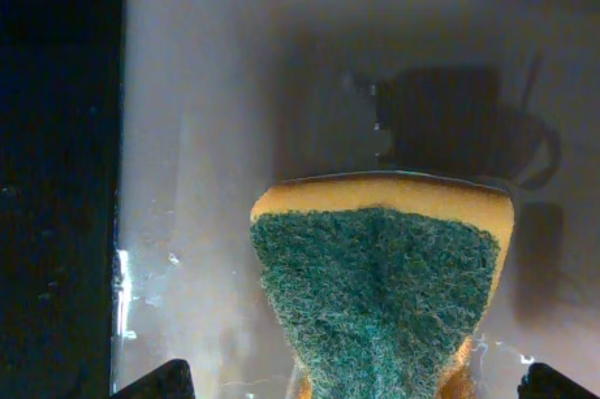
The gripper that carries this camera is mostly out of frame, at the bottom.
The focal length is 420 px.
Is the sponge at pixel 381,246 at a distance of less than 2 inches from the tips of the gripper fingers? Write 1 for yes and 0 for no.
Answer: 1
